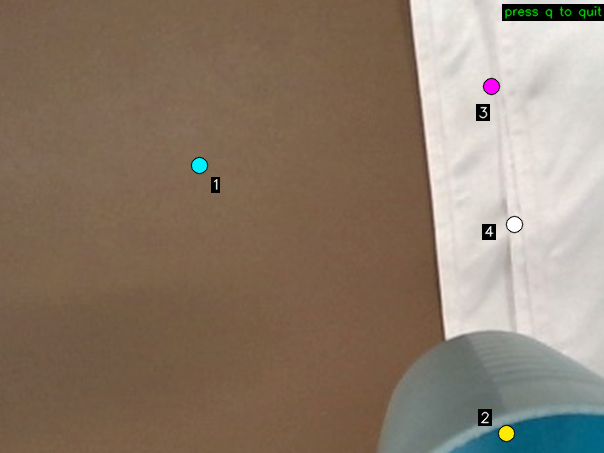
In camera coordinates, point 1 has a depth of 43.1 centimetres.
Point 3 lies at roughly 39.9 centimetres from the camera.
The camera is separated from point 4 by 40.6 centimetres.
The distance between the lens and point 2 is 19.9 centimetres.
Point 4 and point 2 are 22.4 centimetres apart.
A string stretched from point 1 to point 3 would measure 17.0 centimetres.
